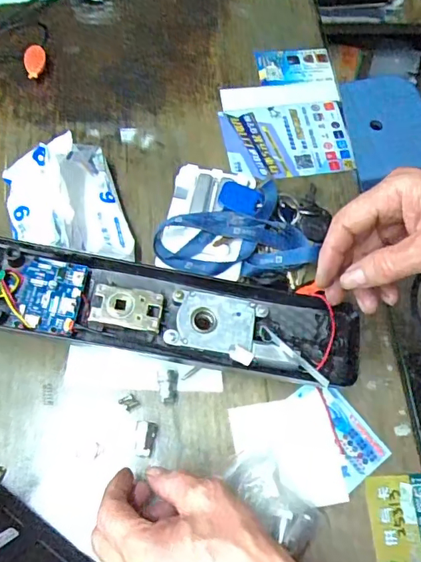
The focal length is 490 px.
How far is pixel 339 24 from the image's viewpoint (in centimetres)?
104.9

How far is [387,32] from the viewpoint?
1102mm

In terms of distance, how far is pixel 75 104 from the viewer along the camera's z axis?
57.3cm

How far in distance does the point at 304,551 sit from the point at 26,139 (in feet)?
1.59

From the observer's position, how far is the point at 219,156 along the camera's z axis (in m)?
0.55

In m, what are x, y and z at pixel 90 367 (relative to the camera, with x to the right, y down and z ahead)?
(-0.105, 0.076, 0.433)

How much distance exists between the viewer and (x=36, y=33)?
600 mm

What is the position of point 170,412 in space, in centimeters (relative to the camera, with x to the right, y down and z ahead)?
(-3.4, 11.3, 42.2)

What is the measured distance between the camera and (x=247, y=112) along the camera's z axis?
0.56 m

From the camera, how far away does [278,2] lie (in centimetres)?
66.3

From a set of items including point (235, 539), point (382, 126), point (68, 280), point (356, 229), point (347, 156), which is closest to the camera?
point (235, 539)

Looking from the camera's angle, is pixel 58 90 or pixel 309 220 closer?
pixel 309 220

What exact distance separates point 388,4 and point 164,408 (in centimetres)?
104.5

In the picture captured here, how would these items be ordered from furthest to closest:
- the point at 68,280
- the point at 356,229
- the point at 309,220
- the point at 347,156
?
the point at 347,156 → the point at 309,220 → the point at 68,280 → the point at 356,229

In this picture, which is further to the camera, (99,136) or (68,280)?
(99,136)

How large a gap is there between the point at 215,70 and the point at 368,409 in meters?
0.42

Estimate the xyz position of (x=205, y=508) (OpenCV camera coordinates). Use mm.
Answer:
(-3, 139, 301)

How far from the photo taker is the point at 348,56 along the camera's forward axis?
1178 mm

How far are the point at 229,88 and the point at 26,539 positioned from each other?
0.49 m

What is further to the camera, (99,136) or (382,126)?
(382,126)

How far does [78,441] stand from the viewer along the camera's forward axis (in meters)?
0.41

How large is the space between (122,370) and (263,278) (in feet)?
0.49

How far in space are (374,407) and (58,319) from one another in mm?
278
